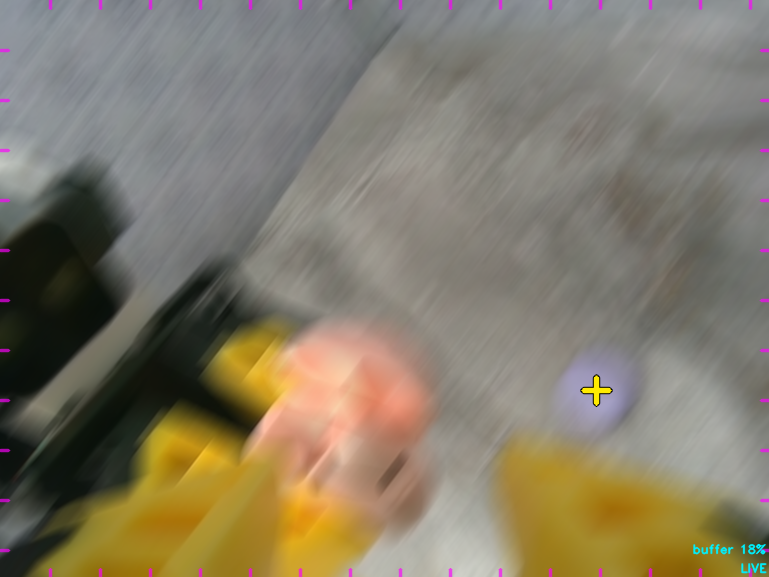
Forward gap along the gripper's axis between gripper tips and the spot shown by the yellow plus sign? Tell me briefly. 18.5 cm along the approach axis.
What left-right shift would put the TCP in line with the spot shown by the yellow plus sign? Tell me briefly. Just about 14.1 cm to the right.
